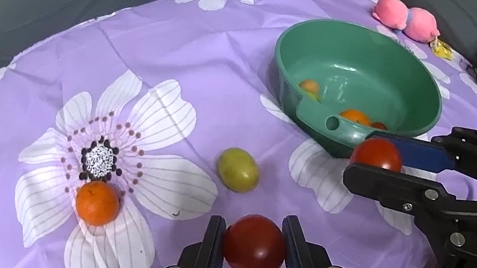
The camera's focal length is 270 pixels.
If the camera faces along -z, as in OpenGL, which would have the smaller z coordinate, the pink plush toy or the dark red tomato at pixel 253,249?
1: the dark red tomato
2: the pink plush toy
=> 2: the pink plush toy
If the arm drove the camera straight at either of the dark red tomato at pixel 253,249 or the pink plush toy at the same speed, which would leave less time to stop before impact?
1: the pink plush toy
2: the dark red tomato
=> 2: the dark red tomato
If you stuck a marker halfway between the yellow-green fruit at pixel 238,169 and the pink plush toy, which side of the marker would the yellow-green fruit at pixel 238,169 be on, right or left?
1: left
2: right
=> 1: left
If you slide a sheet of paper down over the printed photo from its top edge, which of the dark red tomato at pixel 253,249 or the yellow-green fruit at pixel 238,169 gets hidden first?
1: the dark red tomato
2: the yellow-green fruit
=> 2: the yellow-green fruit
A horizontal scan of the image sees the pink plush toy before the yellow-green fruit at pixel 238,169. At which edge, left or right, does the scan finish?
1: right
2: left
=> 2: left
